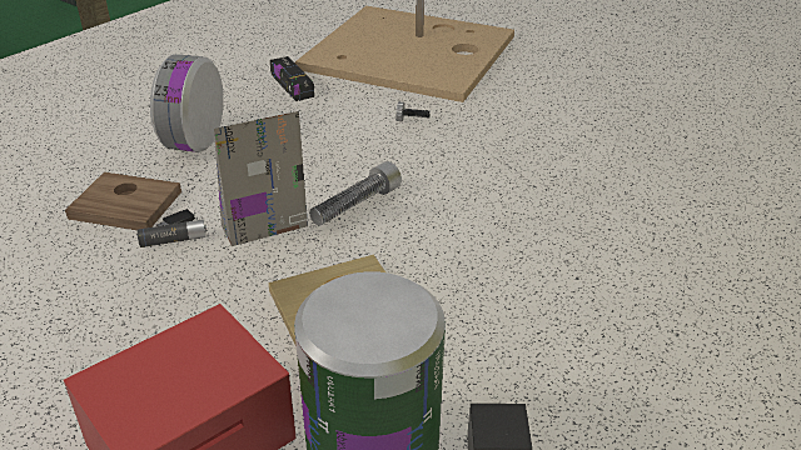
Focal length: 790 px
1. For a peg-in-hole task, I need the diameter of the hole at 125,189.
2 centimeters
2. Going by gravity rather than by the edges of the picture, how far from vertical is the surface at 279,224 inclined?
0 degrees
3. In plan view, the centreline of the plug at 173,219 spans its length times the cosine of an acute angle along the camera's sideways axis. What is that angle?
41 degrees
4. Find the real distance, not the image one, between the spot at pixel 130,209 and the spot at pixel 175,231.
5 centimeters
